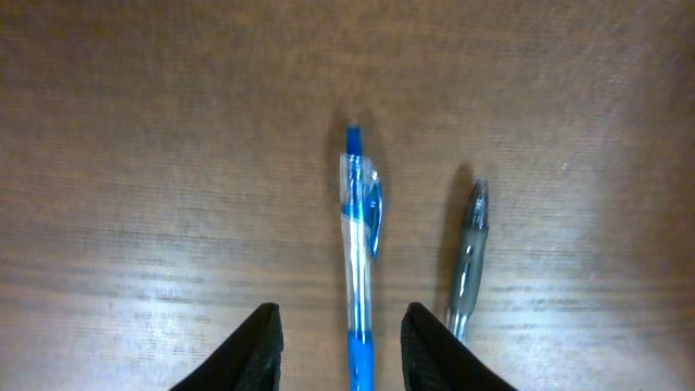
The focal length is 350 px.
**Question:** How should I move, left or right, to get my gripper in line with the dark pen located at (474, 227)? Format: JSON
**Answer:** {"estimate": "right"}

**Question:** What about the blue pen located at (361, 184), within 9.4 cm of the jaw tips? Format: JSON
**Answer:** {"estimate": true}

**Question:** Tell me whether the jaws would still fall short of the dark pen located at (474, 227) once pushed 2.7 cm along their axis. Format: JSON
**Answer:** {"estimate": true}

